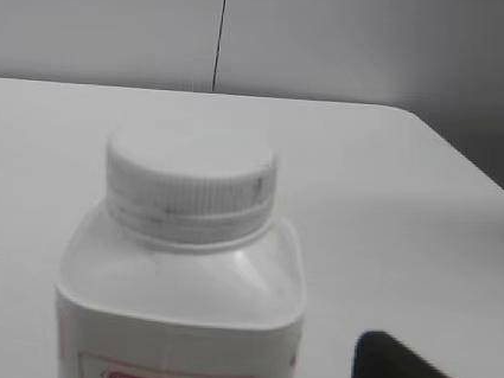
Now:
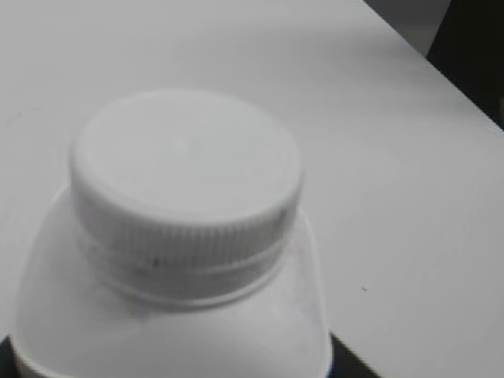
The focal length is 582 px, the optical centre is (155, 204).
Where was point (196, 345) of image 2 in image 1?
moved
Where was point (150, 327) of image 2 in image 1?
moved
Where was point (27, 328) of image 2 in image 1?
moved
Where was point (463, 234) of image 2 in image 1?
out of view
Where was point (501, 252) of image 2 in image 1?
out of view
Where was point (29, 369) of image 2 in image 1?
on the gripper
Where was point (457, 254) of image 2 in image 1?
out of view
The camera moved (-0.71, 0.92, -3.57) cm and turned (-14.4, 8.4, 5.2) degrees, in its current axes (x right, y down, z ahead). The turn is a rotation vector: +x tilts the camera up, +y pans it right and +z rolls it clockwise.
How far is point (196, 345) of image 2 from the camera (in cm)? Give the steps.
Same point in image 1: it moved, so can't triangulate
Estimated depth ~ 8.7 cm
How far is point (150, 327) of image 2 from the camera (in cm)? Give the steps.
Same point in image 1: it moved, so can't triangulate
Estimated depth ~ 8.7 cm
